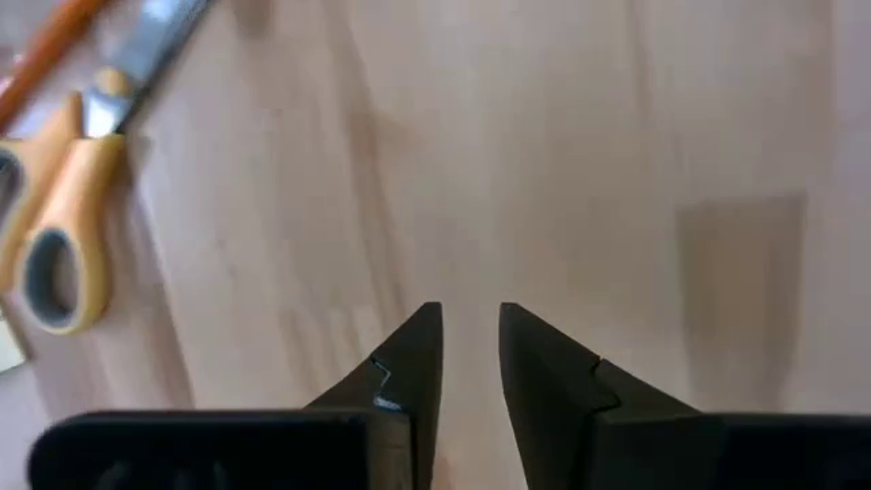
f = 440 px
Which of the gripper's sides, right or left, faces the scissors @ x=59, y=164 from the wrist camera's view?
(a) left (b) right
a
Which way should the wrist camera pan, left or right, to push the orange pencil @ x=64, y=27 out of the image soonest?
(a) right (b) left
a
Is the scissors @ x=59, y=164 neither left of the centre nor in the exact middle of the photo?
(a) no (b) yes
a
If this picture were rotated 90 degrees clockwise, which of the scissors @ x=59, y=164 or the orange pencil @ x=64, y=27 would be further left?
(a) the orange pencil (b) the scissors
b
